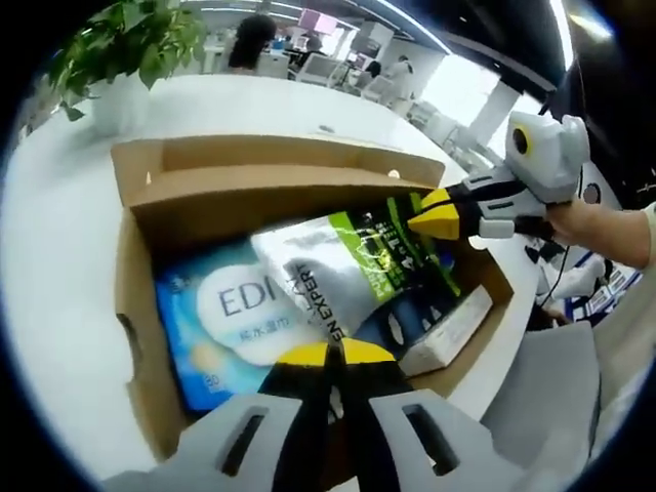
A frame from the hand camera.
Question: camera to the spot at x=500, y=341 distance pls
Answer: Estimated at 9.5 inches.

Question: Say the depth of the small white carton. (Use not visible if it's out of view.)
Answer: Depth: 5.5 inches.

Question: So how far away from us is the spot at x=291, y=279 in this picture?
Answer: 5.3 inches, roughly.

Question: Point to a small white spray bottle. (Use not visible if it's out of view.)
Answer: not visible

